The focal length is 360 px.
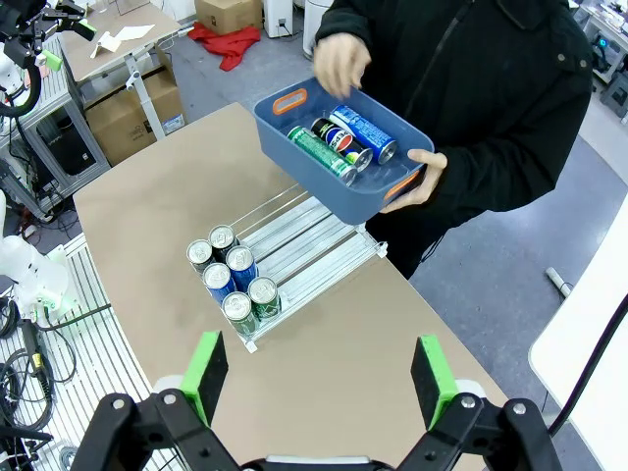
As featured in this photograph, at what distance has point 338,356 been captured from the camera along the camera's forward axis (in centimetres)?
70.2

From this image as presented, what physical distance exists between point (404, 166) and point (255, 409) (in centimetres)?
54.9

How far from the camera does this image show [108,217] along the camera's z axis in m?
0.847

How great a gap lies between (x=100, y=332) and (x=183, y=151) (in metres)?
0.564

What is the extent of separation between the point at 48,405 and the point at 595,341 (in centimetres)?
150.4

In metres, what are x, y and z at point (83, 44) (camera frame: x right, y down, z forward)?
(-1.235, -1.087, 1.399)

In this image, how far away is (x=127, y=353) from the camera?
80.9 centimetres

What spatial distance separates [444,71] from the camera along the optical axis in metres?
0.573

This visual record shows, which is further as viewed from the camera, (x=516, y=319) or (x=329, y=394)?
(x=516, y=319)

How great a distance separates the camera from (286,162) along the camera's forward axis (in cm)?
61.1

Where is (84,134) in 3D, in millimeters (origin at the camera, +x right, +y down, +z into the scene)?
(-1227, -597, 1567)

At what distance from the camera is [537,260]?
1.836 meters

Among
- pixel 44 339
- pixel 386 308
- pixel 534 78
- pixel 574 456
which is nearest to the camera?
pixel 534 78

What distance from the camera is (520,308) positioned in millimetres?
1707

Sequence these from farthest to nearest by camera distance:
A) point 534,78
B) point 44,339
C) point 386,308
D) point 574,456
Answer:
point 574,456 → point 44,339 → point 386,308 → point 534,78

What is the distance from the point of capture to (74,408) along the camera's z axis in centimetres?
72.9

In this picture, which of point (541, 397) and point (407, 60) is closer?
point (407, 60)

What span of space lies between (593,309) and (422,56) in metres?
0.805

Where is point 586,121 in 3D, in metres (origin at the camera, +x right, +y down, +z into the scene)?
(2.623, -1.191, 2.497)

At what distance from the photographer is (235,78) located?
7.895ft

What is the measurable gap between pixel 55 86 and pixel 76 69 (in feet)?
0.605

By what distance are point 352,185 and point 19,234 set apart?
7.480 feet
